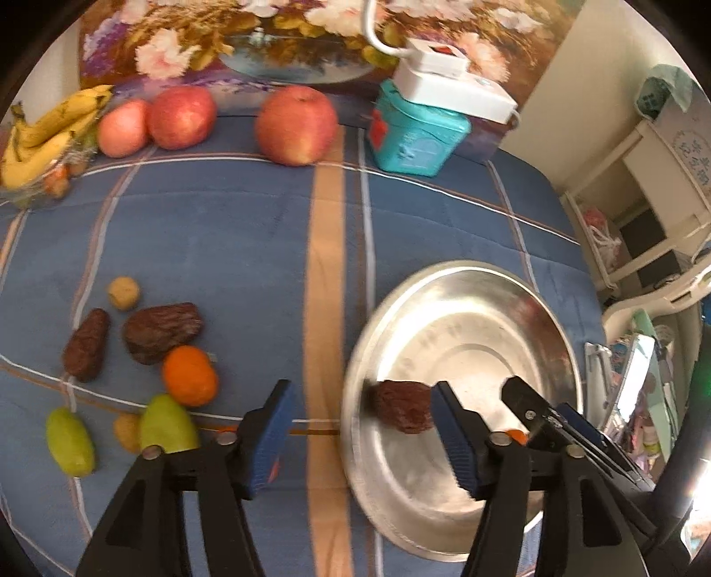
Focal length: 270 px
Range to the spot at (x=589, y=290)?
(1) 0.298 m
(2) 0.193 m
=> (1) 0.298 m
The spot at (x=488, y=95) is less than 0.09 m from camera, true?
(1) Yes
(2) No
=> (2) No
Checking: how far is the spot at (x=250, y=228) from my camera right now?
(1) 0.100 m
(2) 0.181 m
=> (2) 0.181 m
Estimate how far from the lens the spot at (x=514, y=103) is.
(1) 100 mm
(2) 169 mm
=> (2) 169 mm
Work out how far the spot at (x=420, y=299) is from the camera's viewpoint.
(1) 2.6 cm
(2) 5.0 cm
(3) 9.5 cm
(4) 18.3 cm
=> (4) 18.3 cm
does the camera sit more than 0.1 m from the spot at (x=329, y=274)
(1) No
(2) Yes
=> (2) Yes
